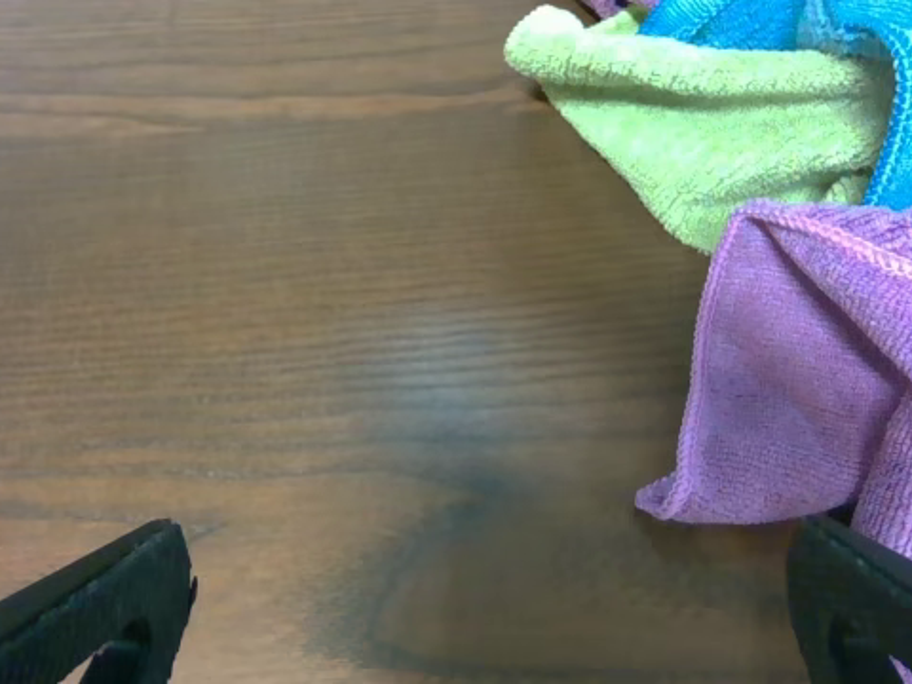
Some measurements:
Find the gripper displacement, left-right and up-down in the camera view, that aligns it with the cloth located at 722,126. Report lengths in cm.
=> 8.6 cm to the right, 4.9 cm up
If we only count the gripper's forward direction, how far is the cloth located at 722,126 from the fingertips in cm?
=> approximately 16.0 cm
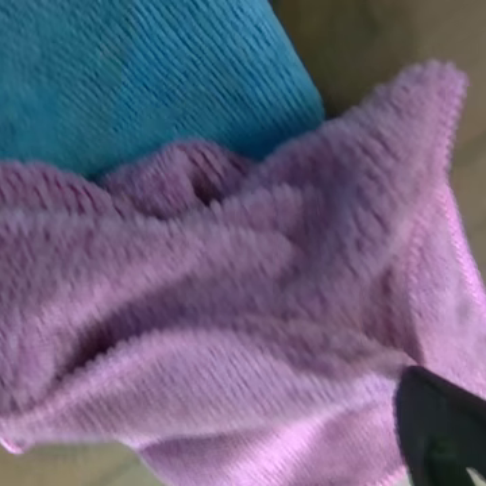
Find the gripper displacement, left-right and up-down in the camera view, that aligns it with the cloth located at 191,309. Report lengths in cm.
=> 0.2 cm to the right, 1.6 cm up
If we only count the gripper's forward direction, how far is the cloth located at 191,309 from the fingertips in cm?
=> approximately 1.1 cm
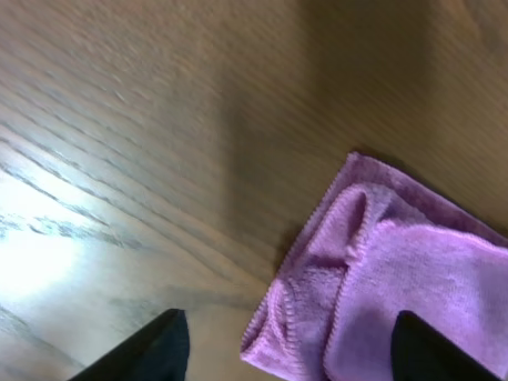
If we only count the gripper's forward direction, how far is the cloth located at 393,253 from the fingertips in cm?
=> approximately 8.0 cm
